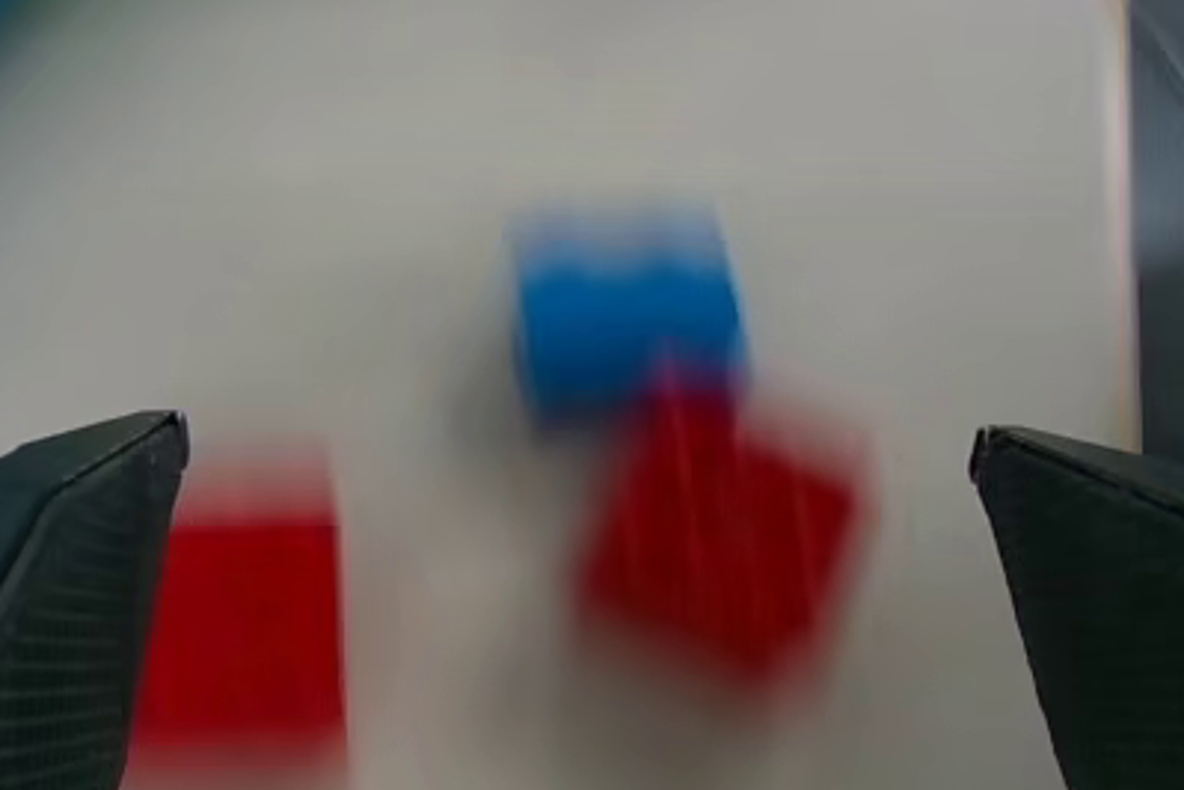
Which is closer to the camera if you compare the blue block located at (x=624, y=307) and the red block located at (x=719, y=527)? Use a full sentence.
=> The blue block located at (x=624, y=307) and the red block located at (x=719, y=527) differ in depth, and the closer of them is the red block.
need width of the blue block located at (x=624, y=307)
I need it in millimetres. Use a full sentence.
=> Side to side, the width of the blue block located at (x=624, y=307) is about 33 millimetres.
